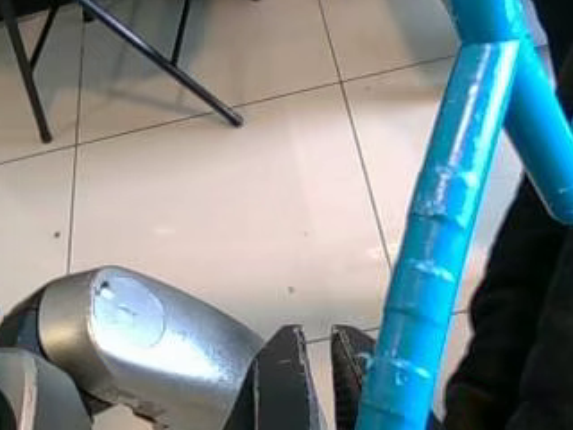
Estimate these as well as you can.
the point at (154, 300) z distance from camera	46.4 centimetres
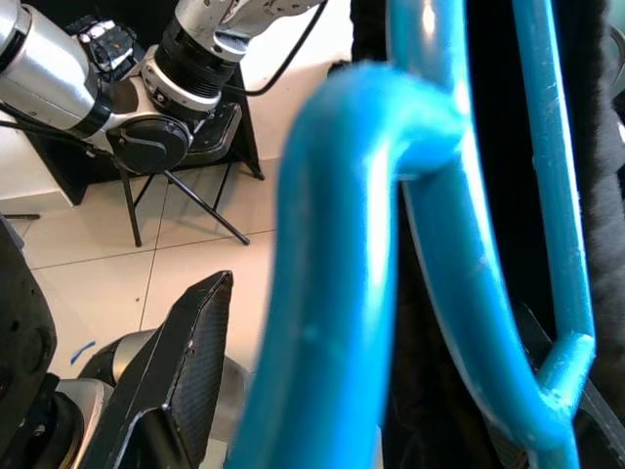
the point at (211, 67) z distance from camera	31.6 centimetres
